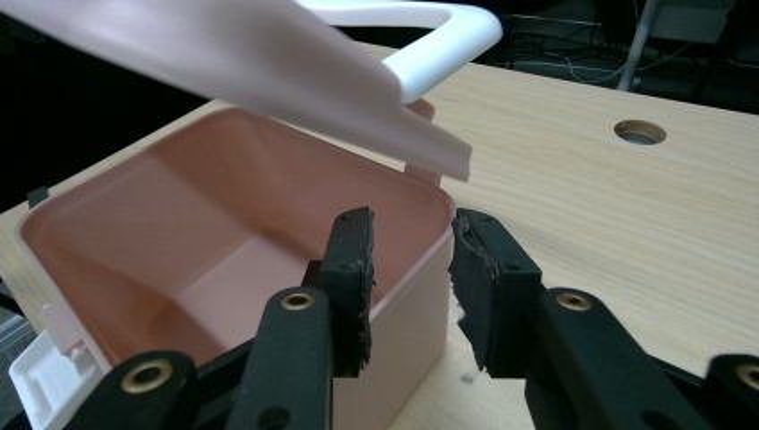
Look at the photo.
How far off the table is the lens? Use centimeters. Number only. 26.0
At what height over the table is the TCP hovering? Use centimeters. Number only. 17.6
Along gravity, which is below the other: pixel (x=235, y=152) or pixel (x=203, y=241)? pixel (x=203, y=241)
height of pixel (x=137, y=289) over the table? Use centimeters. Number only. 3.8
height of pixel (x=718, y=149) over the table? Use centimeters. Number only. 0.0
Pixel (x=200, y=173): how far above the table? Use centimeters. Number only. 8.9
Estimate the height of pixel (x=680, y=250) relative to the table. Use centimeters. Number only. 0.0
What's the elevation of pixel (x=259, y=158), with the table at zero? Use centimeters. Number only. 8.6
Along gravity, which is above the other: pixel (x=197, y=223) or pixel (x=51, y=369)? pixel (x=51, y=369)
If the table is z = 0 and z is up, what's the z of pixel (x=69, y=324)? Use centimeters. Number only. 12.7
